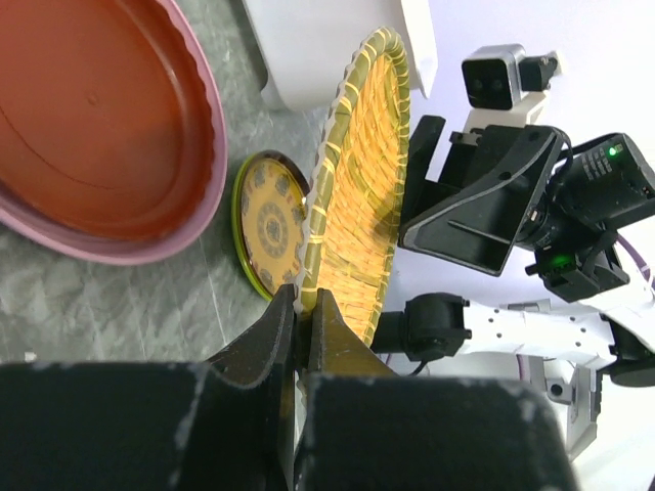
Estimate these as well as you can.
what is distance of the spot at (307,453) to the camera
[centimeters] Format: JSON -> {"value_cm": 3.0}
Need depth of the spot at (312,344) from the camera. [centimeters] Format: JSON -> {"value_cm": 9.1}
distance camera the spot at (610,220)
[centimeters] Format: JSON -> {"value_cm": 32.5}
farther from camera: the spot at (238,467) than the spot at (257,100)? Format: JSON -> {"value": false}
